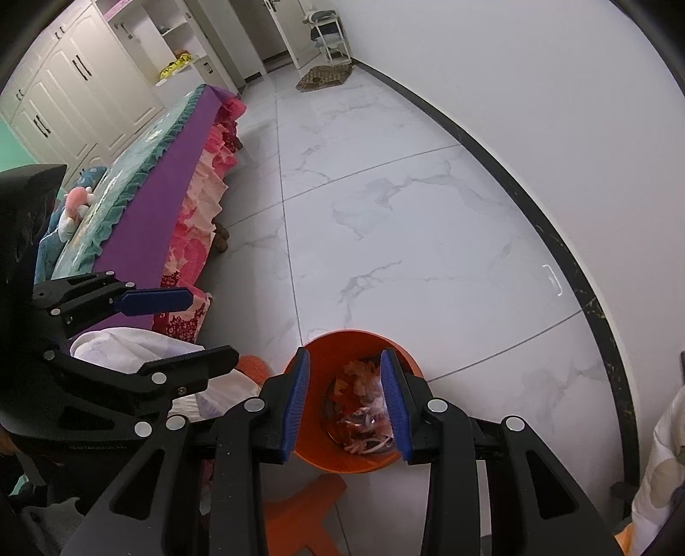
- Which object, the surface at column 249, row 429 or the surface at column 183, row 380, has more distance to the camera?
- It would be the surface at column 183, row 380.
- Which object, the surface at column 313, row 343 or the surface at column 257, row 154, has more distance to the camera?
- It would be the surface at column 257, row 154.
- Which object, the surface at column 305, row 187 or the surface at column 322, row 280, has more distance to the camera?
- It would be the surface at column 305, row 187.
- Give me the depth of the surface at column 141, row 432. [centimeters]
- That's 6.1 cm.
